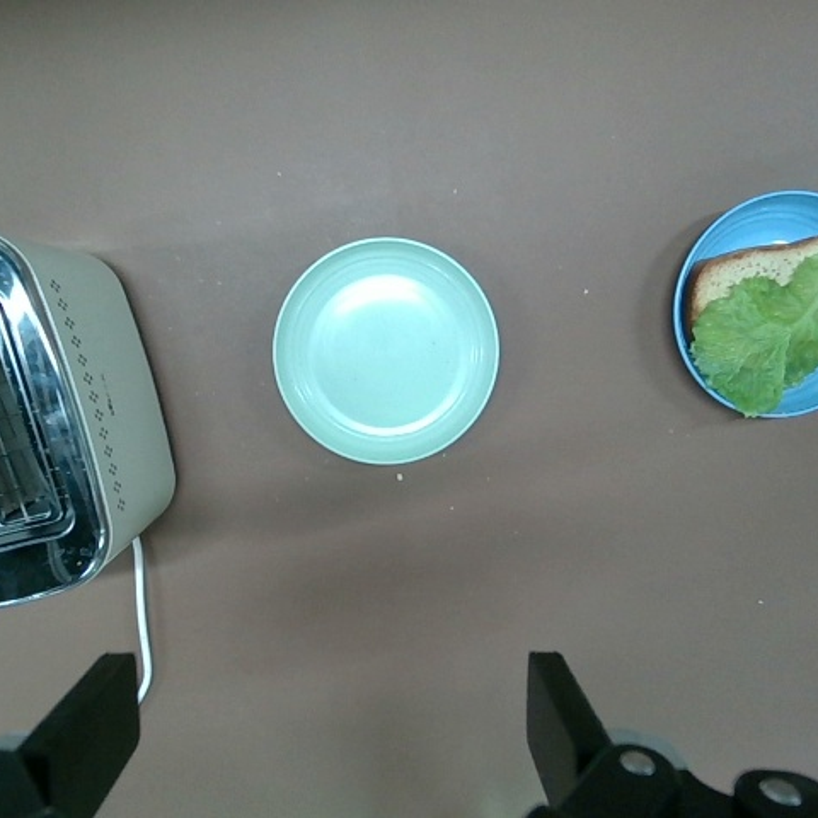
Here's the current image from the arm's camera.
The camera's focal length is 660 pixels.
Operator: how far do the fingers have to go forward to get to the toaster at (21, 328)
Robot: about 26.2 cm
Operator: how far from the blue plate at (384, 339) are the gripper tips right now
Robot: about 44.8 cm
Operator: In the image seen by the wrist camera, must the arm shift upward or downward to aim at the toaster?
Robot: up
Operator: How far do I need to slide sideways to line up with the toaster?
Robot: 21.6 cm left
